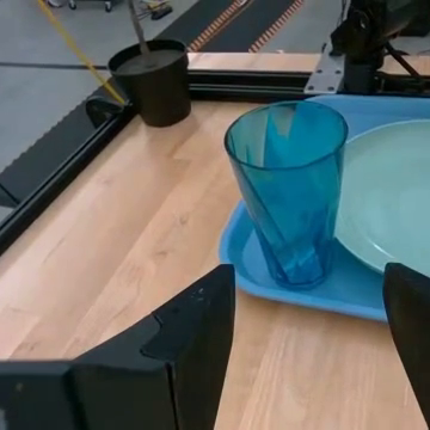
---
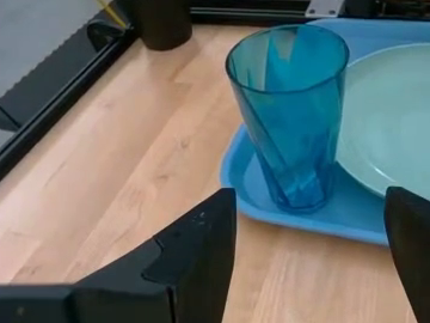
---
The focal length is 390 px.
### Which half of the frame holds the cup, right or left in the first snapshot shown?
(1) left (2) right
2

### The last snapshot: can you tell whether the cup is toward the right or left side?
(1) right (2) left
1

